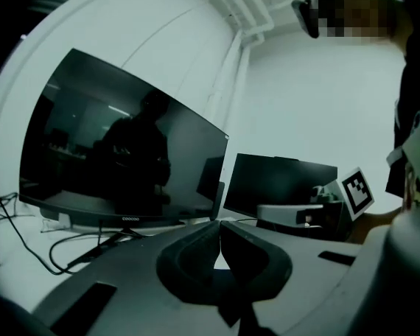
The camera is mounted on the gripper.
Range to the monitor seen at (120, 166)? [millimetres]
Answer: The depth is 227 millimetres.
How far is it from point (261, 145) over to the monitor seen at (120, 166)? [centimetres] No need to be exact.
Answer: About 84 centimetres apart.
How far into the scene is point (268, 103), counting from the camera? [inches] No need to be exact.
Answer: I'd say 33 inches.
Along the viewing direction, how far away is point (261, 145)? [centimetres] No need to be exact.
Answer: Its depth is about 79 centimetres.
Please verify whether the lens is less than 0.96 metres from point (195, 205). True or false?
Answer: true
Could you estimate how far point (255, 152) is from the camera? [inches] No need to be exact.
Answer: About 32 inches.
